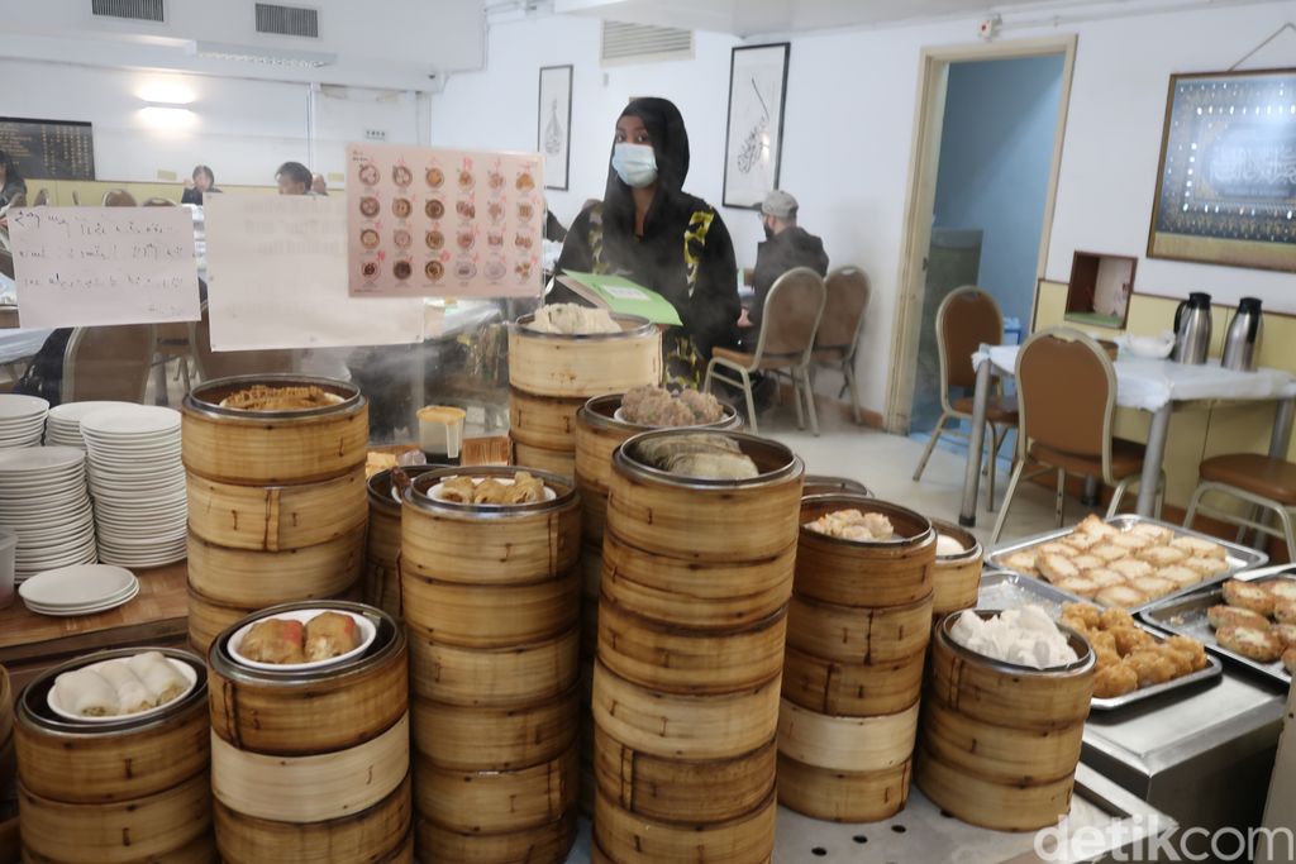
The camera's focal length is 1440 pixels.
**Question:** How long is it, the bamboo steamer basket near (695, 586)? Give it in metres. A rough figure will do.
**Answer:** 0.2 meters

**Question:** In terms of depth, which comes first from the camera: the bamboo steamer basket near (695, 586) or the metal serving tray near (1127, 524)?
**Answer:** the bamboo steamer basket

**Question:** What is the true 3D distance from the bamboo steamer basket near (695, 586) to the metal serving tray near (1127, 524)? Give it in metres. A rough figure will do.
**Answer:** 1.5 meters

